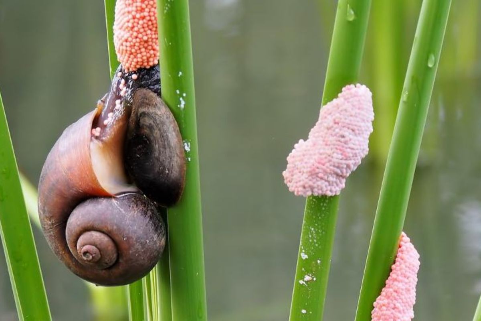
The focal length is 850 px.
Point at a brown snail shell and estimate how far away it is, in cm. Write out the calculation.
Location: (108, 196)
Edge pixels: (84, 278), (142, 89)
Span in pixels = √((142 − 84)² + (278 − 89)²) = 198 px
True span ≈ 5.7 cm
Distance from the camera = focal length × true span ÷ span in pixels = 850 × 5.7 ÷ 198 = 24.5 cm
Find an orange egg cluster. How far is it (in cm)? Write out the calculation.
Location: (332, 145)
Edge pixels: (300, 194), (368, 88)
Span in pixels = √((368 − 300)² + (194 − 88)²) = 126 px
True span ≈ 3.5 cm
Distance from the camera = focal length × true span ÷ span in pixels = 850 × 3.5 ÷ 126 = 23.6 cm
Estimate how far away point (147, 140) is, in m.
0.243
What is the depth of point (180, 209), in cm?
23.9
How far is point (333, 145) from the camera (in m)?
0.236
